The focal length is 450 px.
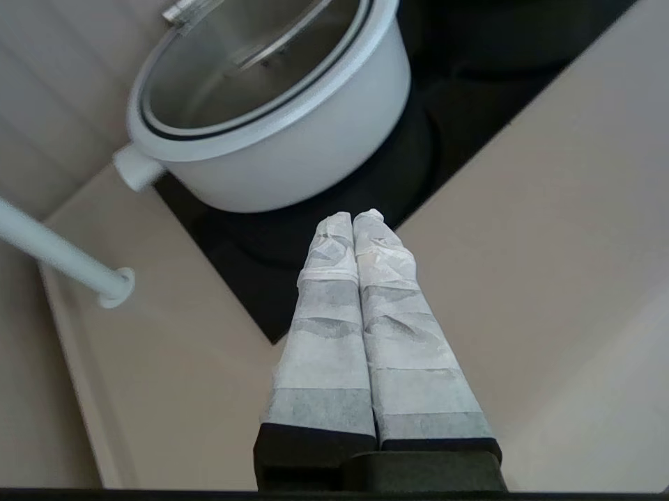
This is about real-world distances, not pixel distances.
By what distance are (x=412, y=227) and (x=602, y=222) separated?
159mm

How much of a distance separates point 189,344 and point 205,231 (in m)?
0.146

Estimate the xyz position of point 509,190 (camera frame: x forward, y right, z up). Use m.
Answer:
(0.432, 0.163, 0.056)

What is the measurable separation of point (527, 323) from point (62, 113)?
65.2 cm

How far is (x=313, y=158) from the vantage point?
1.517 ft

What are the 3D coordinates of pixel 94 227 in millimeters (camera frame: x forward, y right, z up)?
(636, -344, 34)

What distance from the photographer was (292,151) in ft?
1.448

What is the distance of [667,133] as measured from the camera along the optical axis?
1.338 feet

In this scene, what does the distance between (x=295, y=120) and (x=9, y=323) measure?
1.345 ft

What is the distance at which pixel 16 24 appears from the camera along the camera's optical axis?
549 millimetres

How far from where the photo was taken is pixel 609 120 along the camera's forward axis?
435 mm

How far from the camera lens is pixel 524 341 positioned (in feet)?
1.165

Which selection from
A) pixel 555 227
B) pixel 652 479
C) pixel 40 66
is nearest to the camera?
pixel 652 479

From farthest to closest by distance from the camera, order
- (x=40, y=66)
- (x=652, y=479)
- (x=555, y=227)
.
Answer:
1. (x=40, y=66)
2. (x=555, y=227)
3. (x=652, y=479)

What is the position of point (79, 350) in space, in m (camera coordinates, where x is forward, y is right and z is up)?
(0.494, -0.285, -0.112)

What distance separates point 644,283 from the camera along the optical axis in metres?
0.347

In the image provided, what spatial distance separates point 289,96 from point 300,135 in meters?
0.036

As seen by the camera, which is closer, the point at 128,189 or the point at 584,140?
the point at 584,140

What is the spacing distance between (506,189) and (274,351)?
0.874 feet

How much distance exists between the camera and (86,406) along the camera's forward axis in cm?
44.0

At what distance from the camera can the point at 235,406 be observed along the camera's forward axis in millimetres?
410

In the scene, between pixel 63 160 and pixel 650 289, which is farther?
pixel 63 160

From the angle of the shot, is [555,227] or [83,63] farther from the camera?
[83,63]
